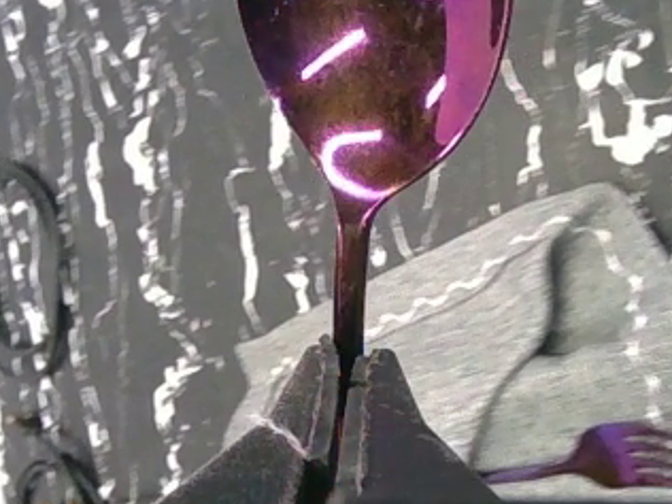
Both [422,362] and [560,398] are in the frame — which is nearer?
[560,398]

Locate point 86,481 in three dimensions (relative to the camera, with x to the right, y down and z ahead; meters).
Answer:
(-0.167, 0.155, 0.632)

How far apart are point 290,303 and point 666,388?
0.708 feet

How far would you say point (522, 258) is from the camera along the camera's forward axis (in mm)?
342

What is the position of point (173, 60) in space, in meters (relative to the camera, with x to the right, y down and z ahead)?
(-0.088, -0.105, 0.514)

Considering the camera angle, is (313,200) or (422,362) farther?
(313,200)

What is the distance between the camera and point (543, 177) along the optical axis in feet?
1.149

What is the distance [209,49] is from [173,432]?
0.224 meters

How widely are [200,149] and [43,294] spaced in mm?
210

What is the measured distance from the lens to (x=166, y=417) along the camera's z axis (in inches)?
21.91

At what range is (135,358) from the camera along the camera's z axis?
1.889 feet

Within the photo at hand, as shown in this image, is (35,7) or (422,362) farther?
(35,7)

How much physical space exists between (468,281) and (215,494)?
295 millimetres

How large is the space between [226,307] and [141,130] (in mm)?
120

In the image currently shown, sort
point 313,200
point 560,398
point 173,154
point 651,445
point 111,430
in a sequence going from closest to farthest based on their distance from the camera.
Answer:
1. point 651,445
2. point 560,398
3. point 313,200
4. point 173,154
5. point 111,430

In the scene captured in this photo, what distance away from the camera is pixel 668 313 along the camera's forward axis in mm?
296

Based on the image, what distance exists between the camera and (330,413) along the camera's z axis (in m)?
0.113

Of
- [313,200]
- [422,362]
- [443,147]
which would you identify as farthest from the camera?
[313,200]

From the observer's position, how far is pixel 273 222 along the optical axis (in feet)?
1.530

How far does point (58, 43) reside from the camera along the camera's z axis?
1.975ft

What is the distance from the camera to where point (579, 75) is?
1.096 ft

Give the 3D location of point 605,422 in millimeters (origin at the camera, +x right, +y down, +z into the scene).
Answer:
(93, 59, 313)

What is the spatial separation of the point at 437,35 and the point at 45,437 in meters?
0.612
